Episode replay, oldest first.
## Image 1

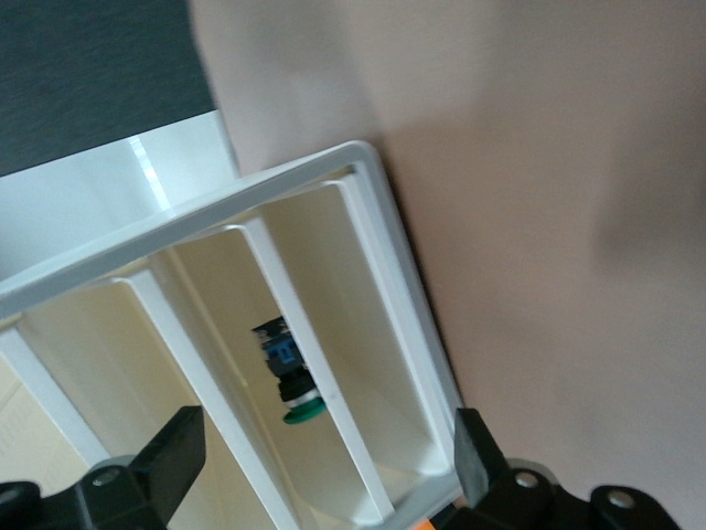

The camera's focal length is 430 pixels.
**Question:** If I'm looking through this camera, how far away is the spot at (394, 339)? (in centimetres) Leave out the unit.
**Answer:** 31.5

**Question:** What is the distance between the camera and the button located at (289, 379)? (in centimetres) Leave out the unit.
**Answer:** 31.5

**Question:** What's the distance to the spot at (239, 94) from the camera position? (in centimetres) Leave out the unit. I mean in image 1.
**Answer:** 50.0

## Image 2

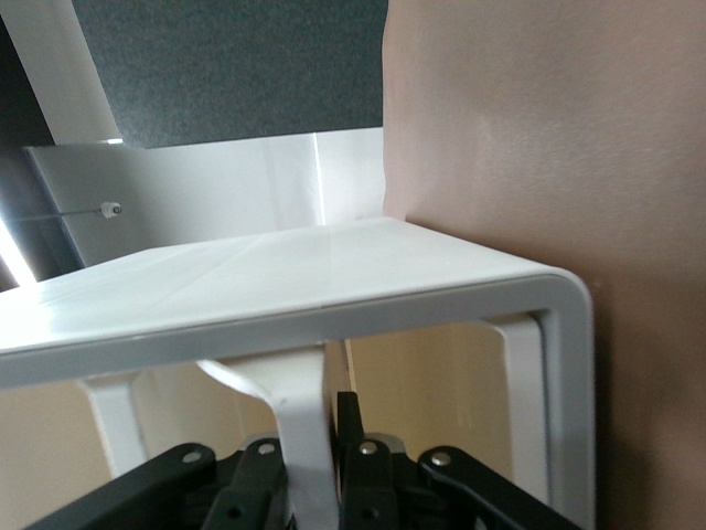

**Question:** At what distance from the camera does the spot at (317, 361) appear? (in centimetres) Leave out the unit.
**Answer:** 12.6

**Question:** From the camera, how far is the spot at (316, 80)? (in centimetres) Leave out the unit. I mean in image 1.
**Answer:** 31.2

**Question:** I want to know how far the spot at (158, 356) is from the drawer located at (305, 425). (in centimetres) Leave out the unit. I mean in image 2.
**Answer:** 5.0

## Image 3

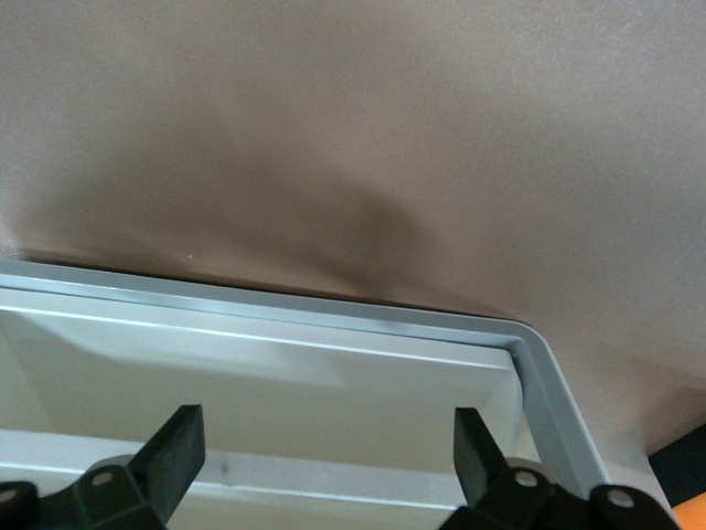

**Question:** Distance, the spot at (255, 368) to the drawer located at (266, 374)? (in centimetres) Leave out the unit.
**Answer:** 0.7

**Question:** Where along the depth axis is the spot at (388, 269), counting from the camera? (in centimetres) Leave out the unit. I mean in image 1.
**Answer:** 28.8

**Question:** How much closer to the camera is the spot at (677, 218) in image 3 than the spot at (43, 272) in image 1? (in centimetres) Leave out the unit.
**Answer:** 5.5

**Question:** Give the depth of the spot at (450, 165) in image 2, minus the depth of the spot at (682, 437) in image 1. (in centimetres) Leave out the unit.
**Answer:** 11.9

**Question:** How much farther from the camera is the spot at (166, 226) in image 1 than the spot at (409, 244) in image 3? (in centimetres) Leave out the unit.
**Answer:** 3.1

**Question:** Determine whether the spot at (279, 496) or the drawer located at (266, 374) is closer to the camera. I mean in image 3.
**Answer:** spot at (279, 496)

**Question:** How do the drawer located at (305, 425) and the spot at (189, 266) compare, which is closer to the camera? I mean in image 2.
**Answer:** drawer located at (305, 425)

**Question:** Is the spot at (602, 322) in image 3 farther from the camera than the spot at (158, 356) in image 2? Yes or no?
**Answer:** Yes.

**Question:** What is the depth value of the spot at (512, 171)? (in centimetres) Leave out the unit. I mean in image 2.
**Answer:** 19.7

